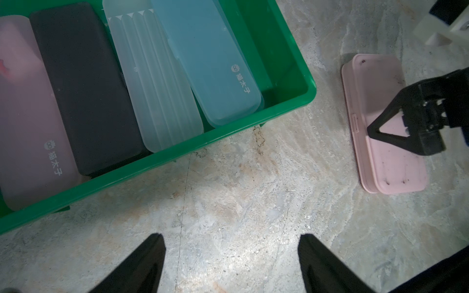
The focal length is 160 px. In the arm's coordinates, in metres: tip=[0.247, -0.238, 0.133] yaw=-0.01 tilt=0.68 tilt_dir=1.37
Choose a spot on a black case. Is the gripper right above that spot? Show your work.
Black case: at (85, 75)
Going straight down, the gripper lands at: (218, 207)
Offset right in the picture ≈ -0.159 m
Offset up in the picture ≈ 0.146 m
Picture right, in the arm's axes = (cos(yaw), sin(yaw)) = (cos(-0.01), sin(-0.01)) = (1.000, -0.010)
Picture up, in the arm's axes = (-sin(yaw), cos(yaw)) = (0.010, 1.000)
Move = offset right * picture right + offset up * picture up = -0.159 * (1.000, -0.010) + 0.146 * (0.010, 1.000) = (-0.158, 0.148) m
New position = tip + move = (0.247, -0.238) + (-0.158, 0.148) = (0.089, -0.090) m
Distance to move = sqrt((-0.158)^2 + 0.148^2) = 0.216 m
Lined up (within 0.02 m)? 0.216 >= 0.02, so no
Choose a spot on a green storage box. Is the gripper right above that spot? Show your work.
Green storage box: at (279, 68)
Going straight down, the gripper lands at: (218, 207)
Offset right in the picture ≈ 0.082 m
Offset up in the picture ≈ 0.178 m
Picture right, in the arm's axes = (cos(yaw), sin(yaw)) = (cos(-0.01), sin(-0.01)) = (1.000, -0.010)
Picture up, in the arm's axes = (-sin(yaw), cos(yaw)) = (0.010, 1.000)
Move = offset right * picture right + offset up * picture up = 0.082 * (1.000, -0.010) + 0.178 * (0.010, 1.000) = (0.084, 0.177) m
New position = tip + move = (0.247, -0.238) + (0.084, 0.177) = (0.331, -0.061) m
Distance to move = sqrt(0.084^2 + 0.177^2) = 0.196 m
Lined up (within 0.02 m)? 0.196 >= 0.02, so no
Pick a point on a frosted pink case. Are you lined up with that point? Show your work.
Frosted pink case: at (391, 169)
Going straight down, the gripper lands at: (218, 207)
Offset right in the picture ≈ 0.267 m
Offset up in the picture ≈ 0.048 m
Picture right, in the arm's axes = (cos(yaw), sin(yaw)) = (cos(-0.01), sin(-0.01)) = (1.000, -0.010)
Picture up, in the arm's axes = (-sin(yaw), cos(yaw)) = (0.010, 1.000)
Move = offset right * picture right + offset up * picture up = 0.267 * (1.000, -0.010) + 0.048 * (0.010, 1.000) = (0.267, 0.045) m
New position = tip + move = (0.247, -0.238) + (0.267, 0.045) = (0.514, -0.193) m
Distance to move = sqrt(0.267^2 + 0.045^2) = 0.271 m
Lined up (within 0.02 m)? 0.271 >= 0.02, so no
